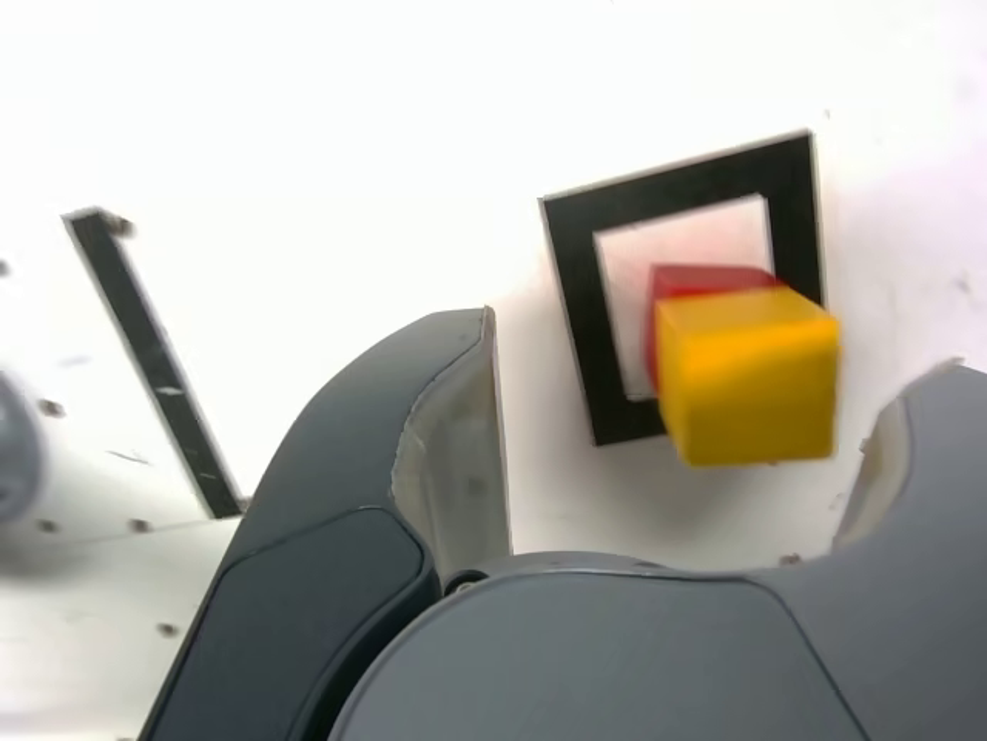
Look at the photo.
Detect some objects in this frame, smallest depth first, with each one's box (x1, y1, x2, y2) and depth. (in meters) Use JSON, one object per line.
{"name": "yellow cube", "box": [655, 287, 839, 466], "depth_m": 0.153}
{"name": "red cube", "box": [643, 264, 782, 394], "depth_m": 0.207}
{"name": "black square frame", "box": [541, 133, 824, 446], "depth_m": 0.213}
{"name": "black strip", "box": [63, 208, 242, 519], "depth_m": 0.249}

